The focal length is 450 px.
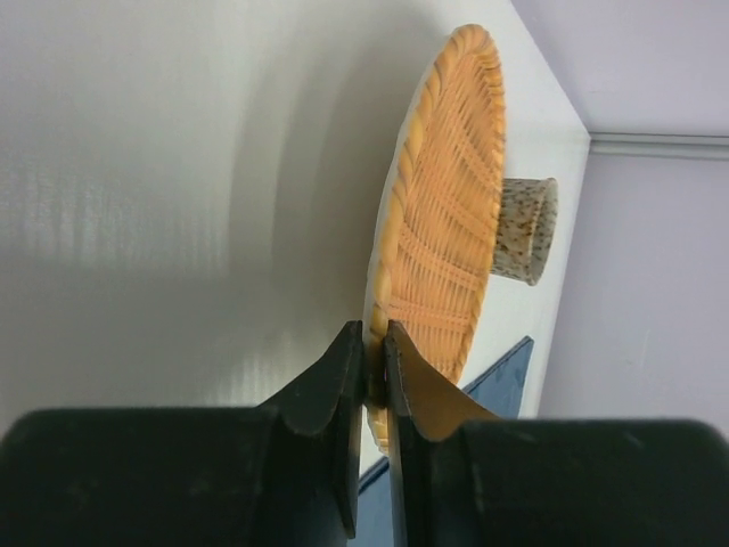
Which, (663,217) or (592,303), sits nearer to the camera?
(663,217)

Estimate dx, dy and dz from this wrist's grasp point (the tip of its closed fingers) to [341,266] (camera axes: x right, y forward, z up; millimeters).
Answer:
(-12, 23, 22)

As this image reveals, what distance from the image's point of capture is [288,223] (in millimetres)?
142

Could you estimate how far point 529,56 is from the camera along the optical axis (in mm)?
335

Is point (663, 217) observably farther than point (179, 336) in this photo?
Yes

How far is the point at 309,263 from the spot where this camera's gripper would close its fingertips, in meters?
0.032

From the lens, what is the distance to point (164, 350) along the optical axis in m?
0.111

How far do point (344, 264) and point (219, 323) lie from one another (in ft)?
0.200

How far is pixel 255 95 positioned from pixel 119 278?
2.36 inches

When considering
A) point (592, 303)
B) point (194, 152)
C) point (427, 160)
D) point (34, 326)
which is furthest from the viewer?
point (592, 303)

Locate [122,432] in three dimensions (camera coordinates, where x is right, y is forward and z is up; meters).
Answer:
(-0.019, 0.033, -0.012)

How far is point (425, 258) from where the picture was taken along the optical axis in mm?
182

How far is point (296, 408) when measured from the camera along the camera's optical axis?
0.077m

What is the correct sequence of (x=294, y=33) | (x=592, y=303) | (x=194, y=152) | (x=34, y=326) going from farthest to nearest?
(x=592, y=303) → (x=294, y=33) → (x=194, y=152) → (x=34, y=326)

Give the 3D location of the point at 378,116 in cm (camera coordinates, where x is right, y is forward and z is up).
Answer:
(0.3, 17.5, 6.2)

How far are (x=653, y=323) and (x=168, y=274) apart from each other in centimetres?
78.3

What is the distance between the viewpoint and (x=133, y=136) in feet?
0.311

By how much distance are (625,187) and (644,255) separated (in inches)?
4.45

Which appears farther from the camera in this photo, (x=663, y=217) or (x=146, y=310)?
(x=663, y=217)

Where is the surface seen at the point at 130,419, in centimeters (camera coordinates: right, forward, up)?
(-1.8, 3.4, -1.1)

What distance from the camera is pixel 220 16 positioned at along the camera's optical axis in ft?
0.352

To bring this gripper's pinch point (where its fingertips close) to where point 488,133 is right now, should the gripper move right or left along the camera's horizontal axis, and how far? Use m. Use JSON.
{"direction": "right", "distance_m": 0.053}

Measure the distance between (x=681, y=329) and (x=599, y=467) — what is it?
809 millimetres

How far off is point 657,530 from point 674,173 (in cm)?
80.0

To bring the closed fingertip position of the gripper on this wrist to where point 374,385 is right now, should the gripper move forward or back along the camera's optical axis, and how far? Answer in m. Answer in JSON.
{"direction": "back", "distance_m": 0.028}

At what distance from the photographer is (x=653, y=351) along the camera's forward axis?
27.89 inches

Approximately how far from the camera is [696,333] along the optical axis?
2.218 feet
